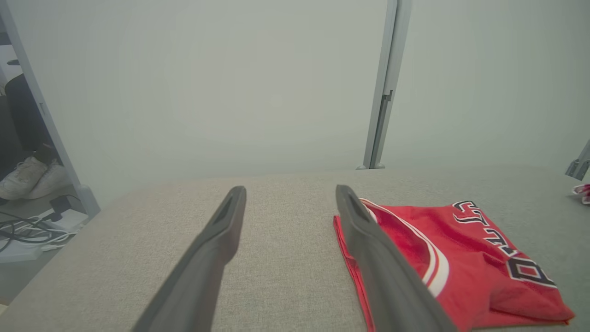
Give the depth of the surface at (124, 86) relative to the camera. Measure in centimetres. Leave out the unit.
59.5
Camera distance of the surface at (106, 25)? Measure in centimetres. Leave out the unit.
52.7
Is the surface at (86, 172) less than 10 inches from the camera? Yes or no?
no
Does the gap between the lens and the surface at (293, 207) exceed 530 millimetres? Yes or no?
no
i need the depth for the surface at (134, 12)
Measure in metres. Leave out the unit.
0.529
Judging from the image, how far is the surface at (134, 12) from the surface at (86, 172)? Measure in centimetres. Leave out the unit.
50.3
